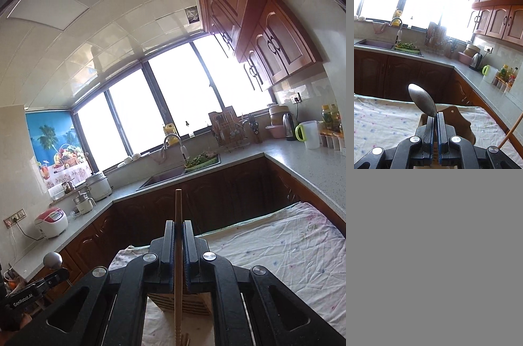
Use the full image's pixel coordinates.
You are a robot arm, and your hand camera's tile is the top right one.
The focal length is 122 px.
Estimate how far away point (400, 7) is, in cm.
153.7
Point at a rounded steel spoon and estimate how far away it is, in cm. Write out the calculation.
Location: (422, 100)
Edges: (409, 84), (436, 115)
Size in pixels = √((436 − 409)² + (115 − 84)²) = 41 px
True size ≈ 3.5 cm
Depth = focal length × true size ÷ size in pixels = 122 × 3.5 ÷ 41 = 10.4 cm
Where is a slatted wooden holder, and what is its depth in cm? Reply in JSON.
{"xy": [461, 116], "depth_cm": 31.8}
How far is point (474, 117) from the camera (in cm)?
62.0
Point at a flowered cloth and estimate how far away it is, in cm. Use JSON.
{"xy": [361, 119], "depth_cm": 37.9}
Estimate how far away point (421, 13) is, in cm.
165.5
